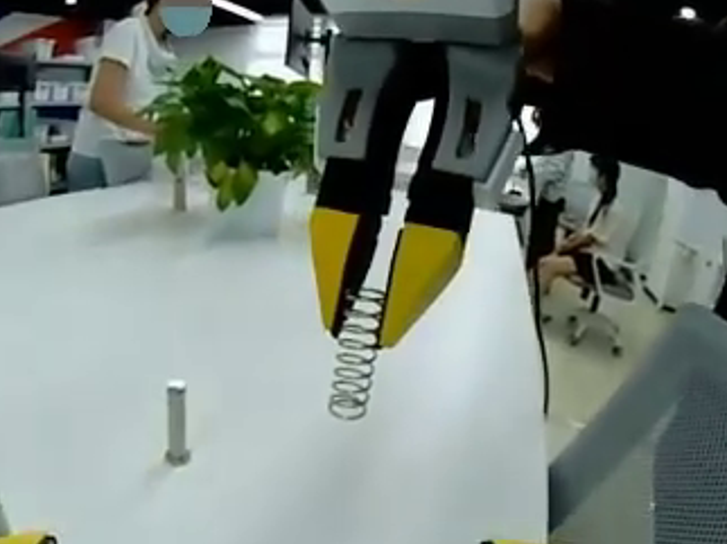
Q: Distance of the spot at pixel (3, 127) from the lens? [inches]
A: 118 inches
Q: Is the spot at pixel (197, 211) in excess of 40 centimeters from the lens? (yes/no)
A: yes
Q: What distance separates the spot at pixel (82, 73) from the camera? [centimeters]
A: 484 centimeters
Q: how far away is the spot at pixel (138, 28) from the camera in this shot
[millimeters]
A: 1349 millimeters
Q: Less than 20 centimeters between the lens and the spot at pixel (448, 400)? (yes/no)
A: no
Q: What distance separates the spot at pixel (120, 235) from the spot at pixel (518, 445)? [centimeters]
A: 74 centimeters
